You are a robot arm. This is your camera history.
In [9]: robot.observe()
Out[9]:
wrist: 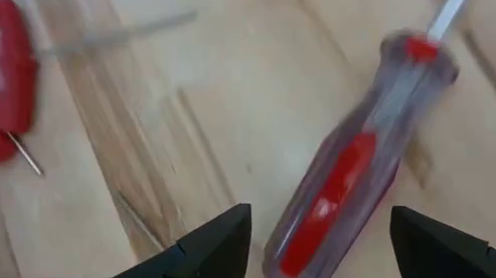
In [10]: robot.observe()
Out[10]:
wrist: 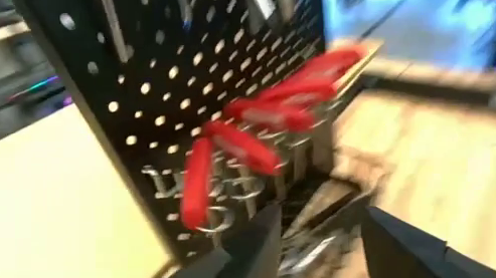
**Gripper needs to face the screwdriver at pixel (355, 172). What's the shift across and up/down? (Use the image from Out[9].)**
1.2 centimeters right, 1.3 centimeters up

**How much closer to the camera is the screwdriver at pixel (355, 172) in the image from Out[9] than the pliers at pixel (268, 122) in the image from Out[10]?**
16.4 centimeters

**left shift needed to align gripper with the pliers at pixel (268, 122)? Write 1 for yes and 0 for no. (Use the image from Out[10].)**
1

